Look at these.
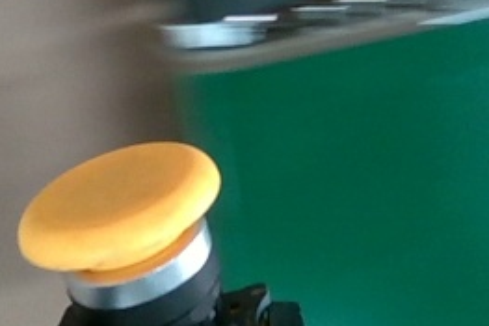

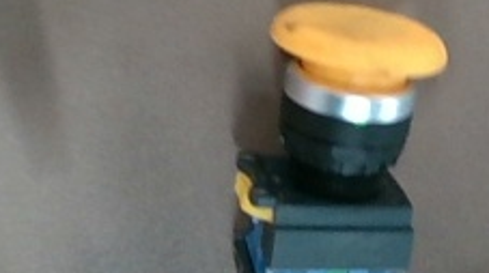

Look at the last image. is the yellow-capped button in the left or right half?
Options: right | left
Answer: right
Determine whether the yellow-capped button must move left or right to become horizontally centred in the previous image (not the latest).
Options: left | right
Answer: right
